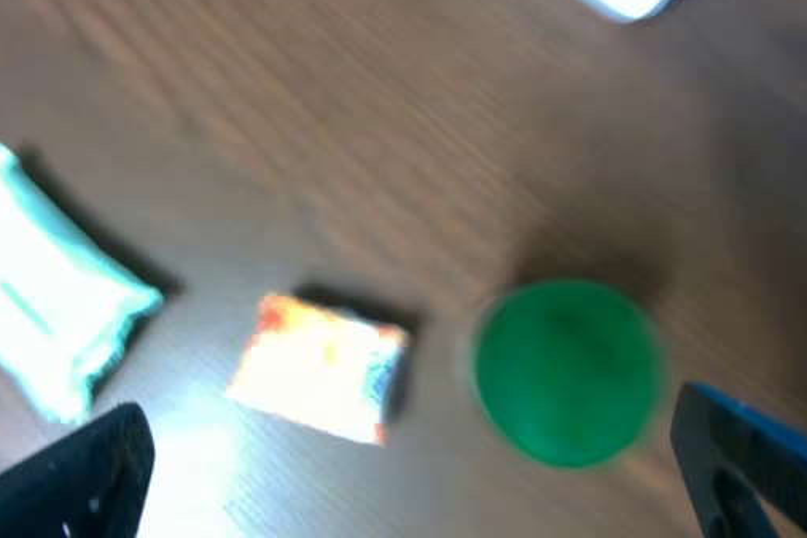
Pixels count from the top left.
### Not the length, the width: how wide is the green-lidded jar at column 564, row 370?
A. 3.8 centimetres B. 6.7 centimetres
B

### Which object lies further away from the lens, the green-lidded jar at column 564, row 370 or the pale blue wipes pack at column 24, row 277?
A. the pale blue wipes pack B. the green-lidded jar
A

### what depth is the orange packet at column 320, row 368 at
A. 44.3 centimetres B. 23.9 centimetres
B

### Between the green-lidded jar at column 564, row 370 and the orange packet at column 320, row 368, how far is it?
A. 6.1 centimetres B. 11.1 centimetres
B

